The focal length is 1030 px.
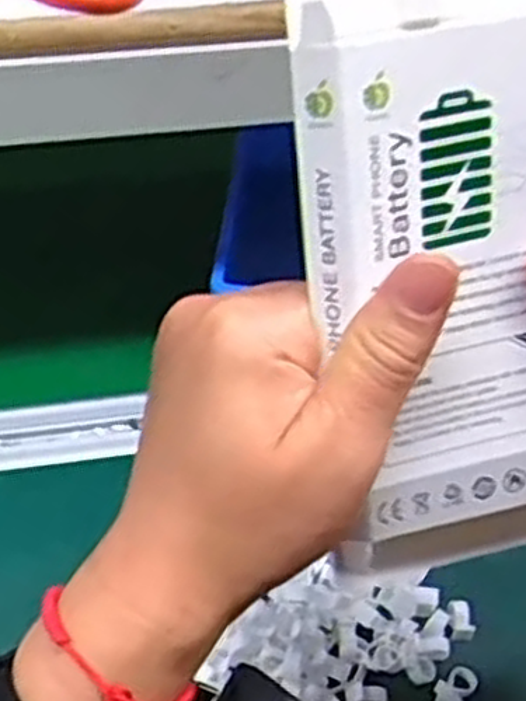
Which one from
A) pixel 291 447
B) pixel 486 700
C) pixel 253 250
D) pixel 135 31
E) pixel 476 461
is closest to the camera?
pixel 291 447

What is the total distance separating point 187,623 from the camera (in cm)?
27.0

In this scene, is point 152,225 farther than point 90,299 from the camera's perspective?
No

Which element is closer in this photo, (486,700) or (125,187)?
(486,700)

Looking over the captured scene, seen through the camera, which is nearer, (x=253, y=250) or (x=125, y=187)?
(x=253, y=250)

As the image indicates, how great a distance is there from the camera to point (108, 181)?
2.074 feet

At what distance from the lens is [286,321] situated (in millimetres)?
271

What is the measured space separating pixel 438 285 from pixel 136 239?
1.425 feet

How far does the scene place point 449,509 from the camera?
0.970 feet

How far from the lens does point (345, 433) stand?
255 mm

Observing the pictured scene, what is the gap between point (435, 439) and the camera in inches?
11.37

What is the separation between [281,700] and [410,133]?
0.181 m

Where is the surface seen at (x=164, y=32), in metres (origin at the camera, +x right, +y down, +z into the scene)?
(-0.040, -0.126, 0.423)

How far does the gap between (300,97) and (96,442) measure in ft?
1.103

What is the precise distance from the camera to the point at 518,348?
0.289m

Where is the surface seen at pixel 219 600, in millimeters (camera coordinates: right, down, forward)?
(-11, 66, 270)

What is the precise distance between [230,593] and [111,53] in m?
0.244

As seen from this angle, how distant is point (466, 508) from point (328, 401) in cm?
6.5

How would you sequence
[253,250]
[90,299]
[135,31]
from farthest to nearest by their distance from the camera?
[90,299] > [253,250] > [135,31]

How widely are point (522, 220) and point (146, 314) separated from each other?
1.523 feet

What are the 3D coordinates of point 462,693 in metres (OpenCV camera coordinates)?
(0.091, 0.157, 0.468)

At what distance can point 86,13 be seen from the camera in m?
0.413

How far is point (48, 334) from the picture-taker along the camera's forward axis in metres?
0.749
